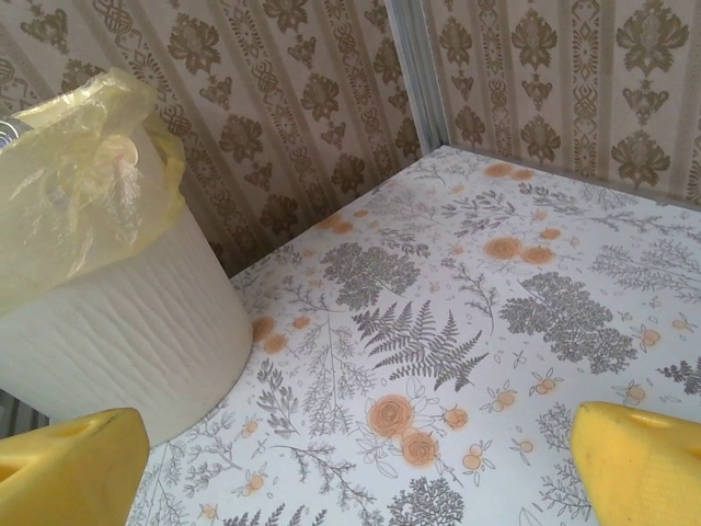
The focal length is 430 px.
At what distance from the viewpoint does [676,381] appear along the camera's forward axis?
1.048 feet

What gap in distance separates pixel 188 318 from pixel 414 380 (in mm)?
220

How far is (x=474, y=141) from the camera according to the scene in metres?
0.74

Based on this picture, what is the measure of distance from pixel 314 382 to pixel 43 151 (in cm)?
29.8

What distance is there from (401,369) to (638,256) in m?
0.26

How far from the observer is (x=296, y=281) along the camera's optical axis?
0.58 m

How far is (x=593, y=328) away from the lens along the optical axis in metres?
0.38

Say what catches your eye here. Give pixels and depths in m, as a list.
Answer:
- bunched thin yellow liner (77, 164): 0.290 m

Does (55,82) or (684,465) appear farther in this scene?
(55,82)

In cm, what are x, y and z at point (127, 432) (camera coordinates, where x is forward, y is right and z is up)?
(8.7, -4.6, -3.5)

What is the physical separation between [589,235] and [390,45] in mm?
444

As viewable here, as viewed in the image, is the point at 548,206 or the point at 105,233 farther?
the point at 548,206

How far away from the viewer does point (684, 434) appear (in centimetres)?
7.4

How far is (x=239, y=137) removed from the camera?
0.63m

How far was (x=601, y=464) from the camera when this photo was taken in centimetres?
8.4

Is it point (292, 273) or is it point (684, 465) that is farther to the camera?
point (292, 273)

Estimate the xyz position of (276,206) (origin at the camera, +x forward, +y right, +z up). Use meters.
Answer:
(0.705, -0.127, 0.092)

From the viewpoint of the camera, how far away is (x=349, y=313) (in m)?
0.49
